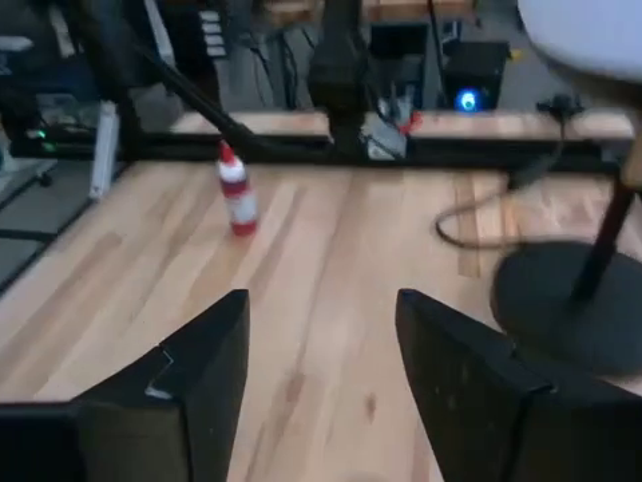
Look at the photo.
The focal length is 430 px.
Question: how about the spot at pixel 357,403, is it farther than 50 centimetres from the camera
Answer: Nope

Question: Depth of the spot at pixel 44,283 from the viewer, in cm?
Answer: 51.1 centimetres

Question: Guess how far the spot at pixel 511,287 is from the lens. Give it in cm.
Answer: 41.6 centimetres

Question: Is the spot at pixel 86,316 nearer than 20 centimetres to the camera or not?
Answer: Nope

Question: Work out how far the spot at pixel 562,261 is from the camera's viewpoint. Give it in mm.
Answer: 434 millimetres

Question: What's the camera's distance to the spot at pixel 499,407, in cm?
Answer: 6.6 centimetres

